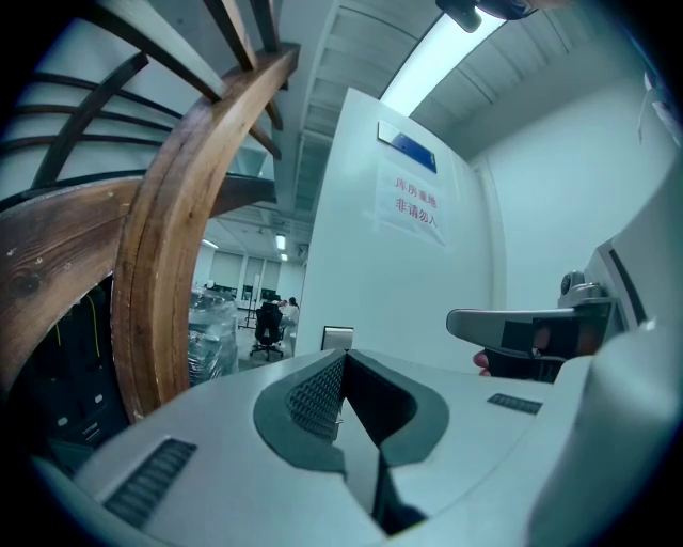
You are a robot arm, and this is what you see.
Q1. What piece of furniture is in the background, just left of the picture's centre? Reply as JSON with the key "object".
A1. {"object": "office chair"}

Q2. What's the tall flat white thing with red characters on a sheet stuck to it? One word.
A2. Door

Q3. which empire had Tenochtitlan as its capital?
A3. The Aztec Empire

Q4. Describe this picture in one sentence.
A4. A fisheye view over a gripper shows a white door with a red-lettered Chinese notice, a curved wooden structure on the left, and an office area in the background.

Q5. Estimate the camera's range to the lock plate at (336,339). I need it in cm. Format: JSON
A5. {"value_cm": 33.3}

